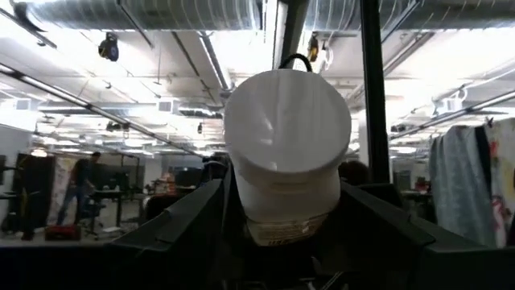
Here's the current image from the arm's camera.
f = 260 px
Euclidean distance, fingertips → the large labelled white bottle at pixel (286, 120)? My estimate: 3.9 cm.
